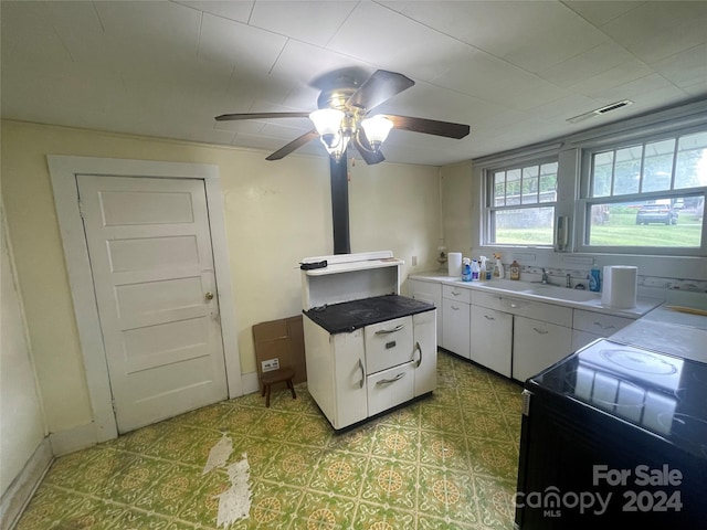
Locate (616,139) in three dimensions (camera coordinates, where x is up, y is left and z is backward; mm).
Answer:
(1016, -2135, -2201)

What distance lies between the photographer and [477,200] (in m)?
3.24

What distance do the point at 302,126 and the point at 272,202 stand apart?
2.71 feet

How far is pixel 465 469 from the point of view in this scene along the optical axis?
1659 millimetres

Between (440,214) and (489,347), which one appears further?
(440,214)

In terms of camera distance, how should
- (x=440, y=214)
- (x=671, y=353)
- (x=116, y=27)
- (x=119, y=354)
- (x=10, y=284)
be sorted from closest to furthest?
(x=116, y=27)
(x=671, y=353)
(x=10, y=284)
(x=119, y=354)
(x=440, y=214)

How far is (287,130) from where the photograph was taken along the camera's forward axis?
6.59 ft

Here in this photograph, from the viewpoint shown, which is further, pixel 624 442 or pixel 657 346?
pixel 657 346

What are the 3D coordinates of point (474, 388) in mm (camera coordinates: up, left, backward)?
(-1122, -1102, -2475)

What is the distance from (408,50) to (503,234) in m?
2.62

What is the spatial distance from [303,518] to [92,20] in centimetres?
229

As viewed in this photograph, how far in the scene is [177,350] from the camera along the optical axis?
2252 millimetres

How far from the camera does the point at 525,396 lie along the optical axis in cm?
105

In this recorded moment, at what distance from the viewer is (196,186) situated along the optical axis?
2.23 m

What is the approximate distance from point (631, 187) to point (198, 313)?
3.76 metres

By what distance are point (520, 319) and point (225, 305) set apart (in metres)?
2.58

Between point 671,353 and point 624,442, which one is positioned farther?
point 671,353

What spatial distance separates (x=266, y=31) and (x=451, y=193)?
2.99m

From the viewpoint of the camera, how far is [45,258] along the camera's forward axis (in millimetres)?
1822

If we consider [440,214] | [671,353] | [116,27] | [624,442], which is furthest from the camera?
[440,214]

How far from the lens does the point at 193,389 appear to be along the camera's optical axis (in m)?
2.33

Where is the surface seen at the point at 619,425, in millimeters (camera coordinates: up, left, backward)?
(-481, -796, -813)

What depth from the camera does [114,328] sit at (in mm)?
2033
